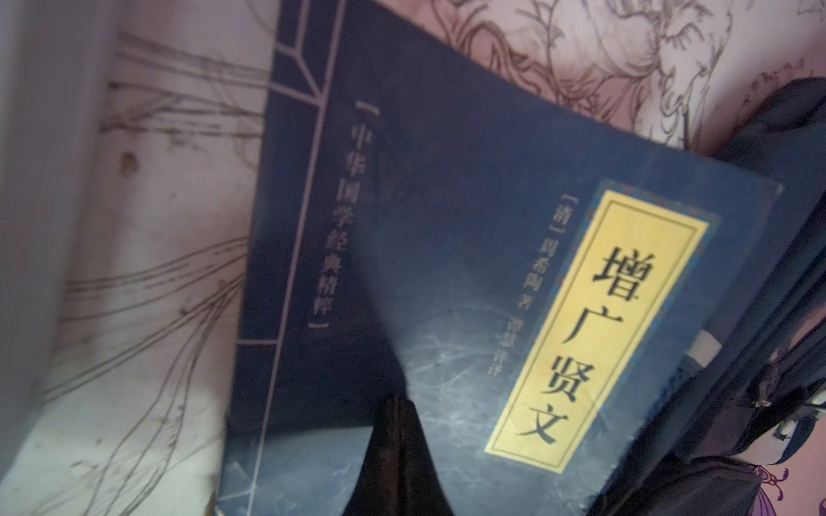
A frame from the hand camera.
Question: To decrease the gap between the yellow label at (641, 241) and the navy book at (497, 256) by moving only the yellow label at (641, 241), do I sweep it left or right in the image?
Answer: left

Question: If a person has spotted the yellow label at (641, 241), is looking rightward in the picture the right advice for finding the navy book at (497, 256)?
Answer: no

